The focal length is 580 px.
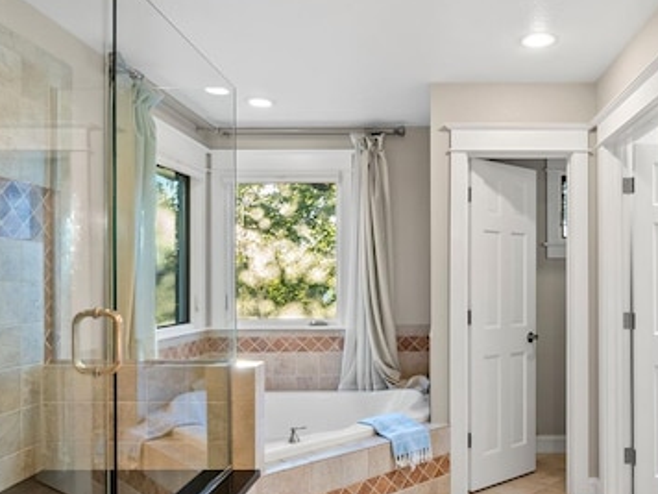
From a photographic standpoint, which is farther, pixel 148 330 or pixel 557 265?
pixel 557 265

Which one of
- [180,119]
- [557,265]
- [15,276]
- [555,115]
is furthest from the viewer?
[557,265]

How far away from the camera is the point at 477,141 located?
3186mm

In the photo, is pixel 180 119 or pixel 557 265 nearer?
pixel 180 119

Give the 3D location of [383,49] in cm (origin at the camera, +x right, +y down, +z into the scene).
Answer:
(27, -94, 285)

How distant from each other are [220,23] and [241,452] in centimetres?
179

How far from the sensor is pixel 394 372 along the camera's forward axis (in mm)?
4013

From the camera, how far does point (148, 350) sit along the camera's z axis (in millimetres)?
2166

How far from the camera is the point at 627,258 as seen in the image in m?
2.88

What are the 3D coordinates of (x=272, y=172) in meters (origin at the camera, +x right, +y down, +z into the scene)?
(-0.39, -0.53, 4.44)

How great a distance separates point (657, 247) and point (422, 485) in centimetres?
178

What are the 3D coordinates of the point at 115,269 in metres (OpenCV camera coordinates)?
(-0.68, 0.08, 2.02)

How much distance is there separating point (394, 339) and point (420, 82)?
177cm

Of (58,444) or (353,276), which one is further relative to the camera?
(353,276)

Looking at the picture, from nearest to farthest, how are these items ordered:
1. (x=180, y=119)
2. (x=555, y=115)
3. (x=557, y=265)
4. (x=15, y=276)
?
(x=15, y=276)
(x=180, y=119)
(x=555, y=115)
(x=557, y=265)

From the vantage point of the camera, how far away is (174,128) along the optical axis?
2.53 meters

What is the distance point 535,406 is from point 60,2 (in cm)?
324

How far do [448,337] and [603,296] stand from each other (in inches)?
33.9

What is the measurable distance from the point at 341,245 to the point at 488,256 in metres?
1.31

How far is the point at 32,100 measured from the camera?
6.81ft

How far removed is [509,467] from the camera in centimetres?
339

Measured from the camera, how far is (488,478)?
129 inches

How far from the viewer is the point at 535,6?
7.51ft
